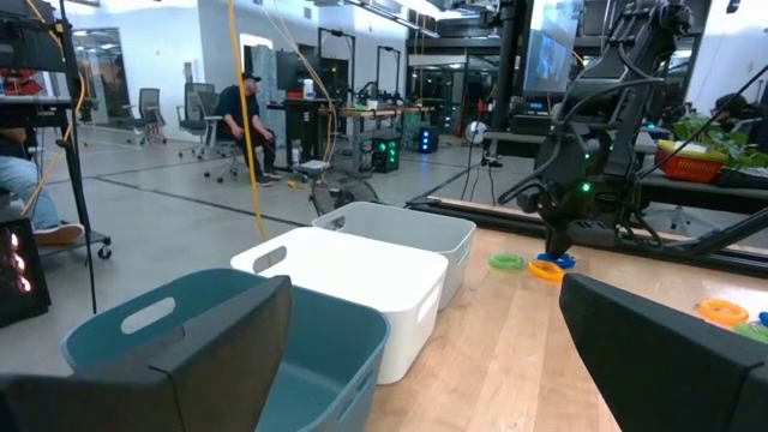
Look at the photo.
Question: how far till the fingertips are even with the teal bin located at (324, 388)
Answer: 16.4 cm along the approach axis.

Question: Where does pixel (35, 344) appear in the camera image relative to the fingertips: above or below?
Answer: Pixel (35, 344) appears below the fingertips in the camera image.

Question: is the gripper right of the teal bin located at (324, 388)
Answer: Yes.

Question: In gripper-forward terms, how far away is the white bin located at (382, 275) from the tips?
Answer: Approx. 30.5 cm.

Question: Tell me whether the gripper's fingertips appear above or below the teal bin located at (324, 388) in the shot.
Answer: The gripper's fingertips appear above the teal bin located at (324, 388) in the shot.

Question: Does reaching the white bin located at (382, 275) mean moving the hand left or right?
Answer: My answer: left.

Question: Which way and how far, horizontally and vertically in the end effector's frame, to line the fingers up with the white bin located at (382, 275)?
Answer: Move 1.7 cm left and 15.8 cm down.

